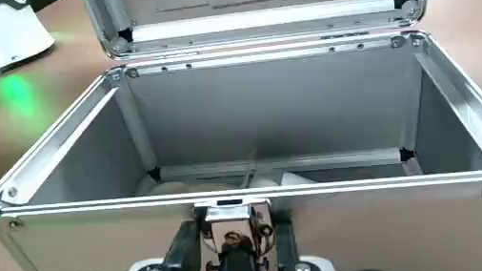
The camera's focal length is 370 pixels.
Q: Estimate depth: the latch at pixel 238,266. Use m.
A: 0.145 m.
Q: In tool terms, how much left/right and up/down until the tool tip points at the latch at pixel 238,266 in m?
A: 0.001 m right, 0.006 m down.
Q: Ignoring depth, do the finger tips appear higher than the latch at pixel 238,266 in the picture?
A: Yes.
